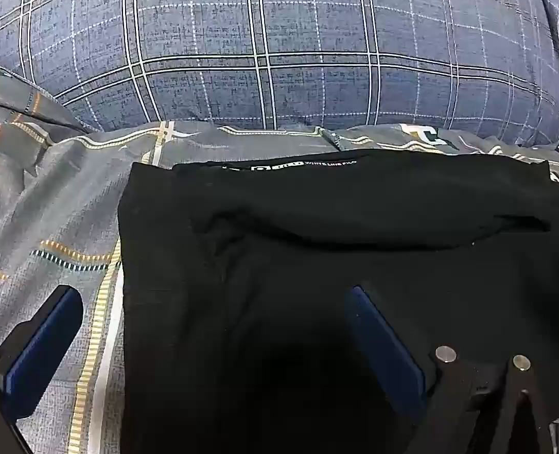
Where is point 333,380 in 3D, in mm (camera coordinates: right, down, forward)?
(29, 74, 141)

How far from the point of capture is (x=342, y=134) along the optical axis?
392mm

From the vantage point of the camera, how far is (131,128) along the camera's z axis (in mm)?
331

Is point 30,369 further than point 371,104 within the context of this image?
No

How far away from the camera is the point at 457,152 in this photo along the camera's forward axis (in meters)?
0.392

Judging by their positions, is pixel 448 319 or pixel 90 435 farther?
pixel 448 319

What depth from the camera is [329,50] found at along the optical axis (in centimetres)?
36.3

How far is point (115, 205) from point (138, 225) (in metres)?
0.053

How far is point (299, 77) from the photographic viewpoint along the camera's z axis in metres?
0.374

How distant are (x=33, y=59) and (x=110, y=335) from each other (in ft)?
1.234

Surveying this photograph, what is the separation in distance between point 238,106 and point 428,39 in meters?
0.312

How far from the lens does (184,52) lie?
328 mm

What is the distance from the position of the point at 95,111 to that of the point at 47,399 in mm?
354

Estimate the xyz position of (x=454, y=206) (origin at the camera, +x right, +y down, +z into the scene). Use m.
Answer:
(0.144, -0.013, 0.230)

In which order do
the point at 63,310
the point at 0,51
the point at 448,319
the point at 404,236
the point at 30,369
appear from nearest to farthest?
the point at 30,369 → the point at 63,310 → the point at 448,319 → the point at 404,236 → the point at 0,51

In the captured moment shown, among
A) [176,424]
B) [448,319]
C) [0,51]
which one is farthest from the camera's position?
[0,51]

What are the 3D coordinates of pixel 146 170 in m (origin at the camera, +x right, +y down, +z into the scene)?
(-0.105, -0.044, 0.232)

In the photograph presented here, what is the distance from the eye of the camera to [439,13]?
14.36 inches

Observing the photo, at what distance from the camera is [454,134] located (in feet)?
1.427

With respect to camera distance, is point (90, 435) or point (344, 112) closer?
point (90, 435)

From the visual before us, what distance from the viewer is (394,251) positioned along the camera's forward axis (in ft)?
0.665

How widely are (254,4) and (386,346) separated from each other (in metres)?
0.388

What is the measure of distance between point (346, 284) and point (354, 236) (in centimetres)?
3.4
